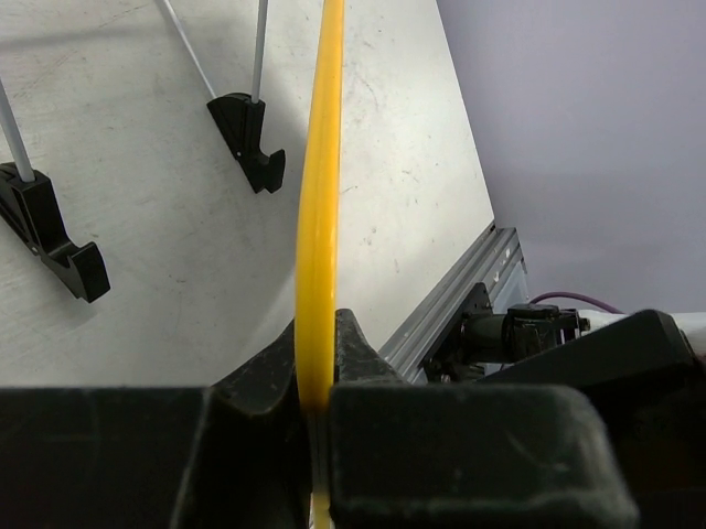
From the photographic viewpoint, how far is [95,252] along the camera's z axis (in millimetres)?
204

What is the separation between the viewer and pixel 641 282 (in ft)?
2.258

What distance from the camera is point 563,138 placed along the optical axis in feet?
2.148

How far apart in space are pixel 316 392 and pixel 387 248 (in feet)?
1.283

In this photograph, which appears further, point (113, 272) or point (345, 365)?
point (113, 272)

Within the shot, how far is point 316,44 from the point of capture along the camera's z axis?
40.0cm

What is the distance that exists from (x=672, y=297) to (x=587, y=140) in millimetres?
284

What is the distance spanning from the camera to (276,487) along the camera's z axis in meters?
0.063

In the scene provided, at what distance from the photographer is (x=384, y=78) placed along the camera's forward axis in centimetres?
48.7

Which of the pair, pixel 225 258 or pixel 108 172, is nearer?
pixel 108 172

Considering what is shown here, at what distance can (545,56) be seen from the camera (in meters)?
0.619

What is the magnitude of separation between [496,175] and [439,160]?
20.5 centimetres

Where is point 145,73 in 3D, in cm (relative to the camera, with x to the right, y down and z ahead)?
(-12.5, -12.2, 26.8)

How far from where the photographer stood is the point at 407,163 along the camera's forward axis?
509 mm

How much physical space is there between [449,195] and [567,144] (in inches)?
8.95

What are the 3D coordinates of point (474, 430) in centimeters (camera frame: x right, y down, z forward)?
(1.0, 1.2, 3.3)

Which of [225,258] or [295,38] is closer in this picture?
[225,258]

